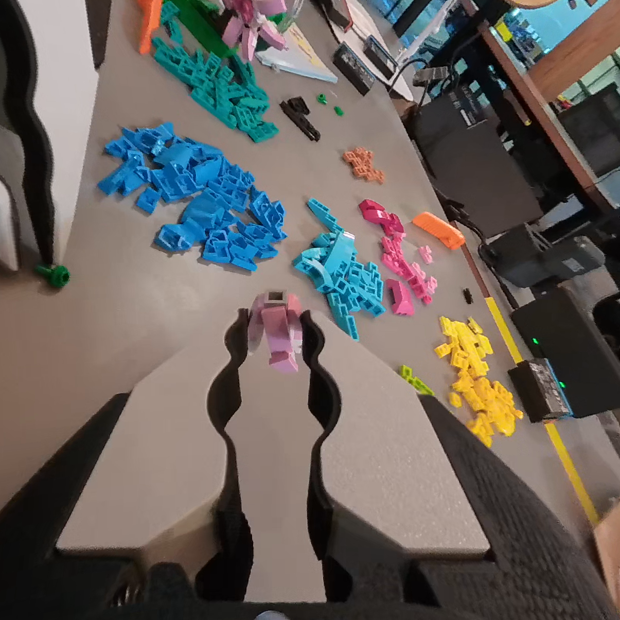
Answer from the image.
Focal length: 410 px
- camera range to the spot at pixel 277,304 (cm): 13.9
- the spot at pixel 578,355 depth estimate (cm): 43.7
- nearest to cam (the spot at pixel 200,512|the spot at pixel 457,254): spot at pixel 200,512
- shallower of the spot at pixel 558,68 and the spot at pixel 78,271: spot at pixel 78,271
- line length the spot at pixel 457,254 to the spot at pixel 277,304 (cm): 36.5
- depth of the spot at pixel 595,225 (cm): 149.2
